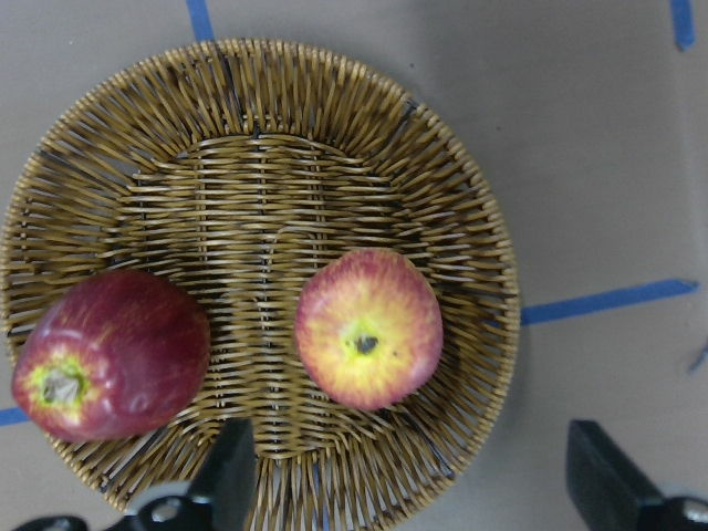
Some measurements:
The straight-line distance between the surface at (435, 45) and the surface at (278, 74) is 8.5 centimeters.
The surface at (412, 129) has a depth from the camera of 24.2 centimeters.
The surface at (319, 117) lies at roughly 26.0 centimeters from the camera.
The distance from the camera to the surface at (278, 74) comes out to 24.5 centimeters.
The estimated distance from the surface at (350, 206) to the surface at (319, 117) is 4.9 centimeters.
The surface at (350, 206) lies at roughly 28.0 centimeters from the camera.
